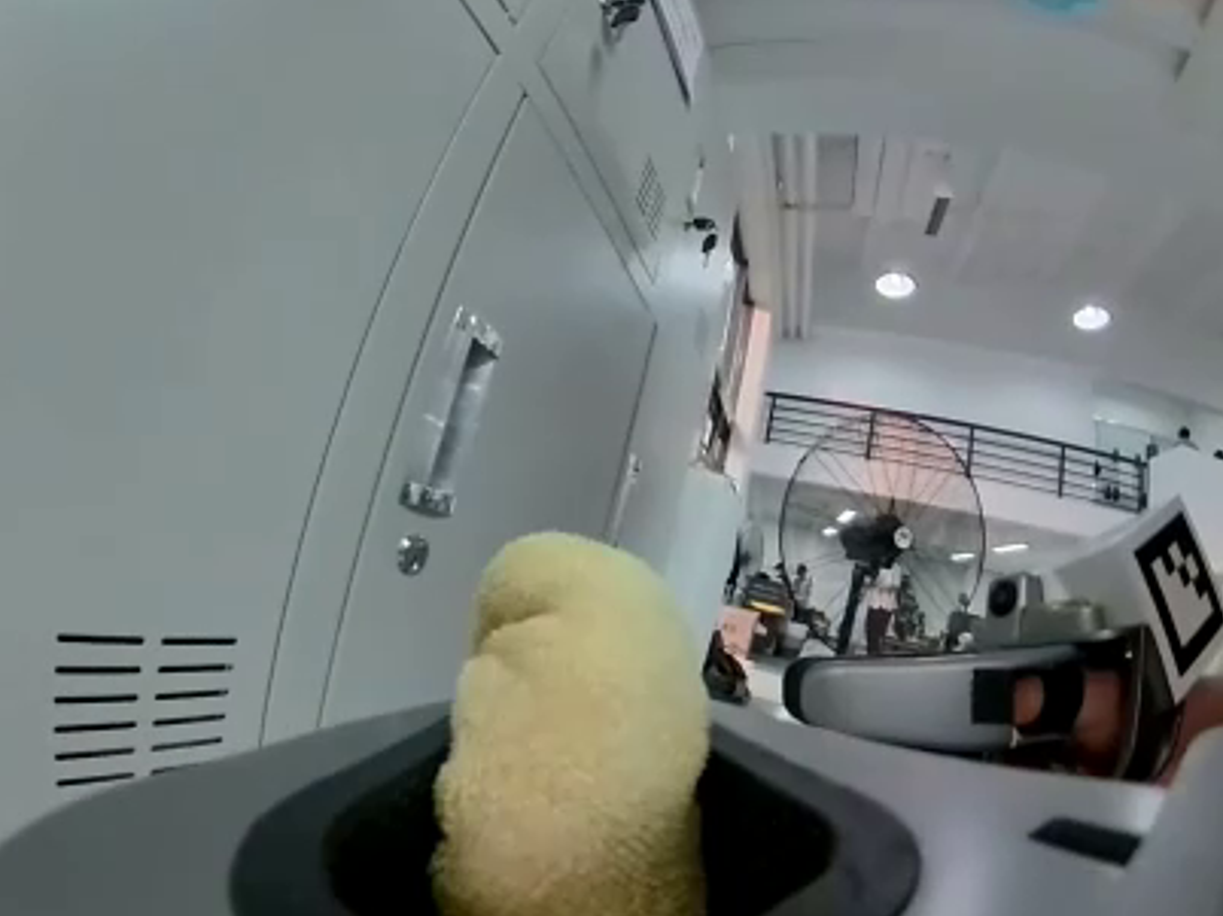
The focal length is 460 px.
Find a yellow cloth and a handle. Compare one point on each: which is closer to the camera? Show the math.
Yellow cloth: pixel (570, 859), depth: about 6.6 cm
Handle: pixel (448, 427), depth: about 24.1 cm
Compare the depths: 6.6 < 24.1
Closer: yellow cloth
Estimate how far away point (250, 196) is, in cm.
12.6
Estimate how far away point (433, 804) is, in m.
0.08
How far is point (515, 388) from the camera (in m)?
0.29
